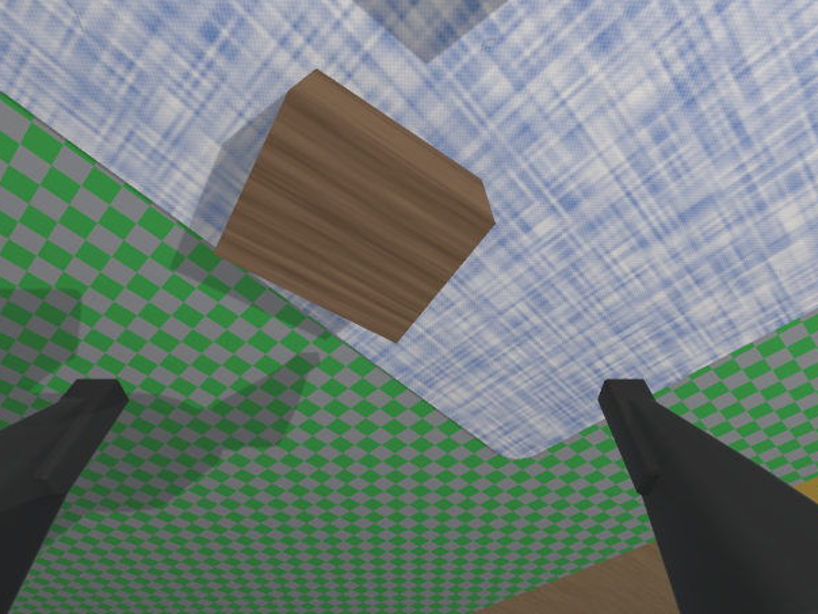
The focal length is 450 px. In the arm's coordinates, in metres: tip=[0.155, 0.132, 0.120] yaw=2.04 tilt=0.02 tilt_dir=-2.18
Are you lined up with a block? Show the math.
Block: at (354, 210)
Spot straight below the gripper: (386, 242)
Gap right in the image ≈ -0.010 m
Gap up in the image ≈ 0.011 m
Image right, in the arm's axes = (cos(yaw), sin(yaw)) = (cos(2.04), sin(2.04)) = (-0.452, 0.892)
Image up, in the arm's axes = (-sin(yaw), cos(yaw)) = (-0.892, -0.452)
Move = gap right · image right + gap up · image up = -0.010 · (-0.452, 0.892) + 0.011 · (-0.892, -0.452) = (-0.005, -0.014) m
Goal = tip + move = (0.155, 0.132) + (-0.005, -0.014) = (0.150, 0.118) m
Distance to move = √((-0.005)² + (-0.014)²) = 0.015 m
Lined up (within 0.02 m)? 0.015 < 0.02, so yes
